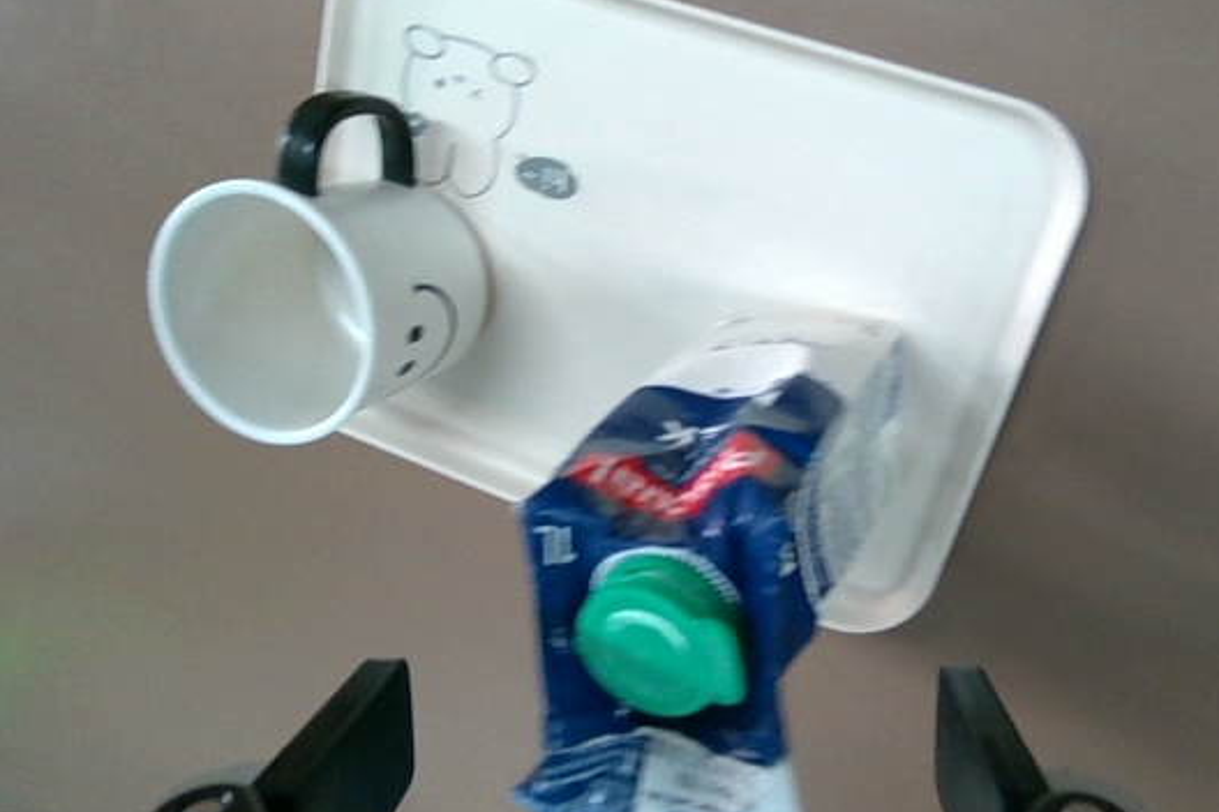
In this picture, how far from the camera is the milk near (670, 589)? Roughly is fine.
About 17 centimeters from the camera.
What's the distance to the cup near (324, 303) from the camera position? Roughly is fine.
Roughly 38 centimeters.
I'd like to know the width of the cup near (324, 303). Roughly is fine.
Close to 12 centimeters.
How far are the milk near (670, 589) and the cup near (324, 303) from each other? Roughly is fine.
approx 27 centimeters
